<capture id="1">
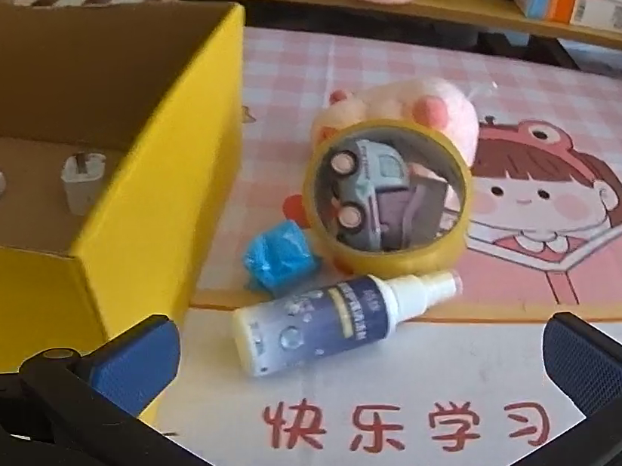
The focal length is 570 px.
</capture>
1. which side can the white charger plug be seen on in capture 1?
left
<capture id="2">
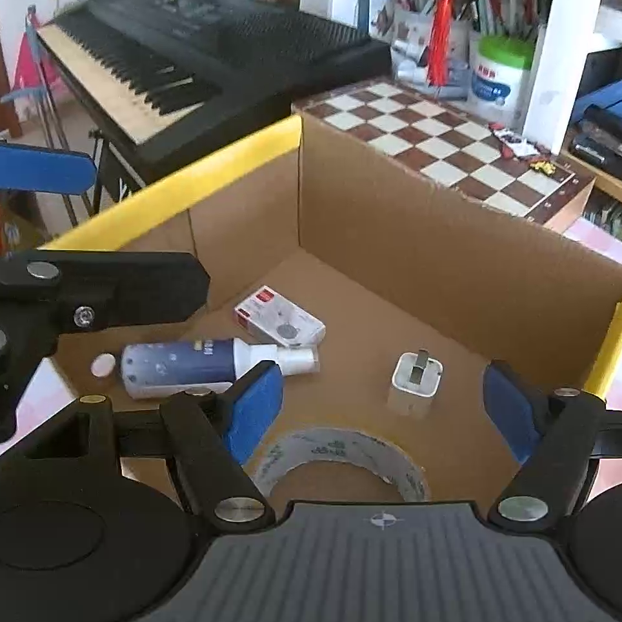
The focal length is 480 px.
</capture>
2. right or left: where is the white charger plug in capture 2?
right
